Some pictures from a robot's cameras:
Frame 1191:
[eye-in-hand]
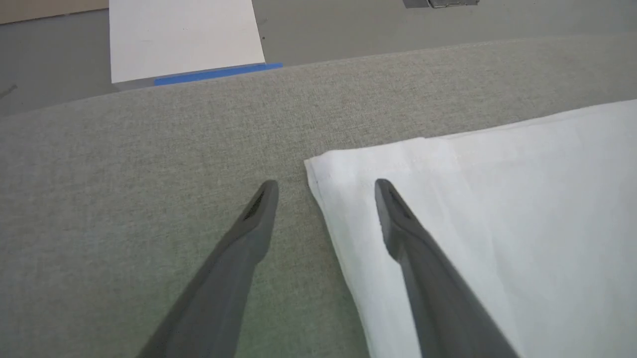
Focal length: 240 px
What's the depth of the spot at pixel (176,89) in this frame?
About 14.3 cm.

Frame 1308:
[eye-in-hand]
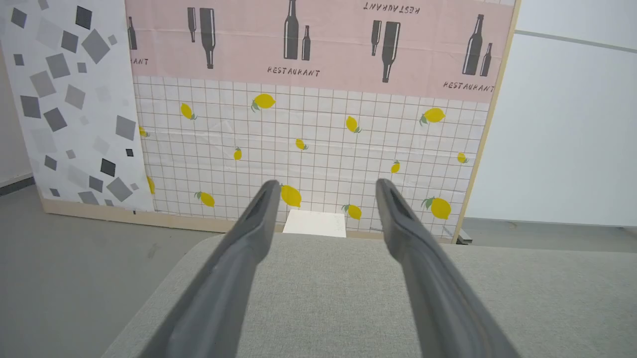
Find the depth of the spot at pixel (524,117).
About 99.5 cm.

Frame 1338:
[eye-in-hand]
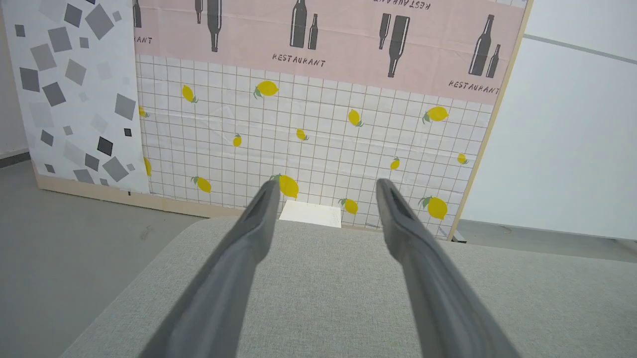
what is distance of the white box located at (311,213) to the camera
About 92.6 cm.

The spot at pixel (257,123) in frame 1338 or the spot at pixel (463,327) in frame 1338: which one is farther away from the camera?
The spot at pixel (257,123) in frame 1338.

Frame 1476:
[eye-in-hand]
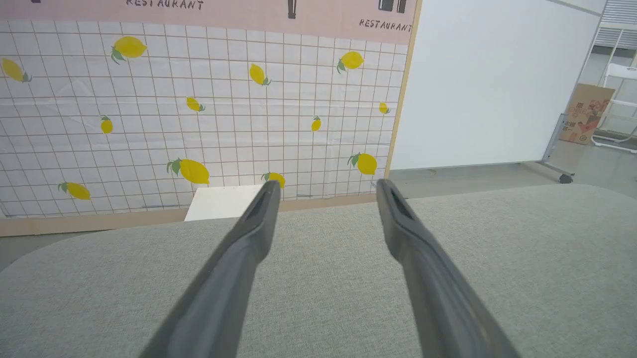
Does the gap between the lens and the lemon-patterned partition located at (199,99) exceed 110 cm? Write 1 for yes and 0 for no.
0

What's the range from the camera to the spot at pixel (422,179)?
About 127.8 cm.

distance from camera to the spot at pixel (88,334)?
About 19.0 cm.

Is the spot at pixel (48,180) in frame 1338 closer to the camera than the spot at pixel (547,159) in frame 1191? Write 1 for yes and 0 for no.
0

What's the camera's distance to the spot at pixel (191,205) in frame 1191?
About 12.4 cm.

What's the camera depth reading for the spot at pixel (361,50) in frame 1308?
About 80.2 cm.

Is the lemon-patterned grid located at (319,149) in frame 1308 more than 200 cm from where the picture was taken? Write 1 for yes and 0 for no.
0

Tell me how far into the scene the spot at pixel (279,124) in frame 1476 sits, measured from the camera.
About 78.5 cm.

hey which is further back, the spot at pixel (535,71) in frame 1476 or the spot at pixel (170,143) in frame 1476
The spot at pixel (535,71) in frame 1476.

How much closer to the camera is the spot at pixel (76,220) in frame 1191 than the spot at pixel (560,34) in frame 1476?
95.5 cm.

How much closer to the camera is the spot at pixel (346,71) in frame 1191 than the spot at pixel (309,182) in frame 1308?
80.1 cm.

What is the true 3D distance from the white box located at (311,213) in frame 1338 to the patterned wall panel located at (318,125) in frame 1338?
About 33.1 cm.

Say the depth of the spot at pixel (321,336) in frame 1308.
About 27.4 cm.

